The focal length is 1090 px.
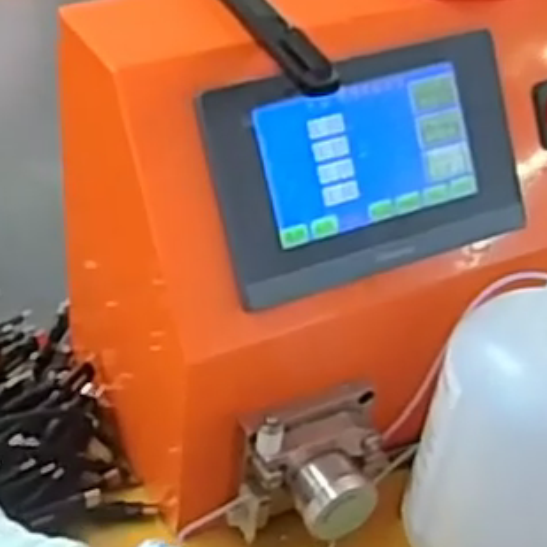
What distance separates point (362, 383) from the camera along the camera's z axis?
0.47 meters

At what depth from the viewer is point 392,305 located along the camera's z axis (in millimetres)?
447

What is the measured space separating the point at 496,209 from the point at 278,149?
10.6 cm

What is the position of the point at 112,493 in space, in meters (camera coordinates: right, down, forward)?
(-0.073, 0.100, 0.490)

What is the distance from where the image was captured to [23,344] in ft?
1.71

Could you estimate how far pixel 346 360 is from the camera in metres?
0.46

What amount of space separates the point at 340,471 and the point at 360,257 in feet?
0.31

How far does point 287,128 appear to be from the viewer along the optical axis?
16.90 inches

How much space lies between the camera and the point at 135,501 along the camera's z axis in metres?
0.49

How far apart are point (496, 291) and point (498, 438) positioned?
5.8 cm

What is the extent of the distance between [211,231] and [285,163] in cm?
4.0

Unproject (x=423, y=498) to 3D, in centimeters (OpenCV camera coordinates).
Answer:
(6.3, 9.5, 46.0)

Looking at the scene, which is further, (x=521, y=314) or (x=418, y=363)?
(x=418, y=363)

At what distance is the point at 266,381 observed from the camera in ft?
1.46

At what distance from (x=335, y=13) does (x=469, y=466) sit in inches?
7.55

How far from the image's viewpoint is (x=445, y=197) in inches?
18.24

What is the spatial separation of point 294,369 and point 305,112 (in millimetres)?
102

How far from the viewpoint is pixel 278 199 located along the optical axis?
428 millimetres

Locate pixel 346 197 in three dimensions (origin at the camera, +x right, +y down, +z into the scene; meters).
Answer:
(0.028, -0.030, 0.442)
